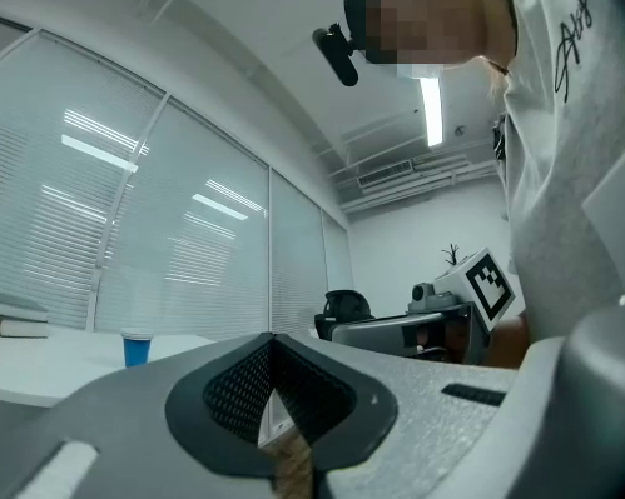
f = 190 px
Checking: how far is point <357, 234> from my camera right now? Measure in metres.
3.79
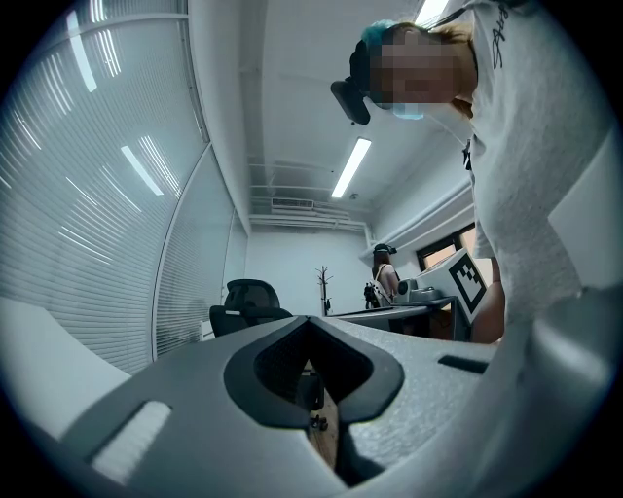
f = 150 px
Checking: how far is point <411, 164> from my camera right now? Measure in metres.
2.46
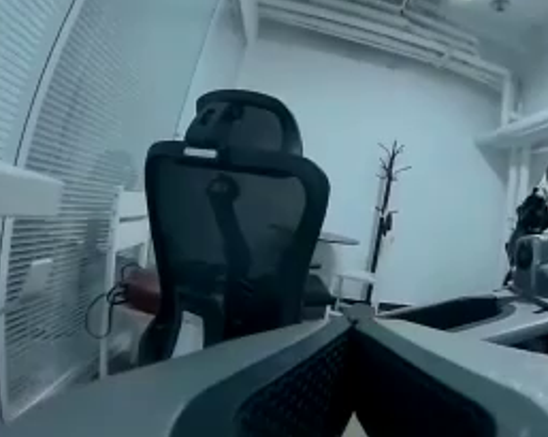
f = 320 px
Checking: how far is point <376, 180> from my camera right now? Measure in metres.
3.21
